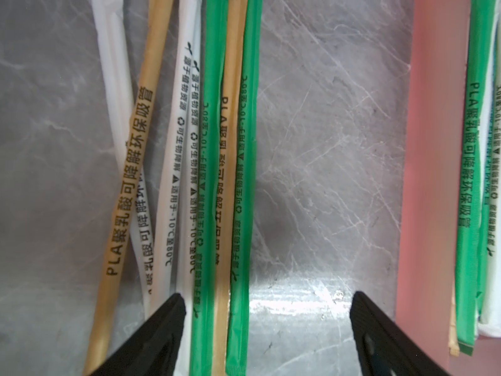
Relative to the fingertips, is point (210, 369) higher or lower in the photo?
lower
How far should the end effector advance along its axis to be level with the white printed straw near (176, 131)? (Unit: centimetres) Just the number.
5.1
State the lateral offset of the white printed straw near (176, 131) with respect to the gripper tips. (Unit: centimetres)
left by 5.0
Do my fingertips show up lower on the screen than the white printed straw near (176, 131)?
yes
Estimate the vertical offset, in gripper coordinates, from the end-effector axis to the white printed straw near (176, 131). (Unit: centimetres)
up by 6.1
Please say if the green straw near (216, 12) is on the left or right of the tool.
left
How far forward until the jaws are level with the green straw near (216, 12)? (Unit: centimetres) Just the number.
8.8
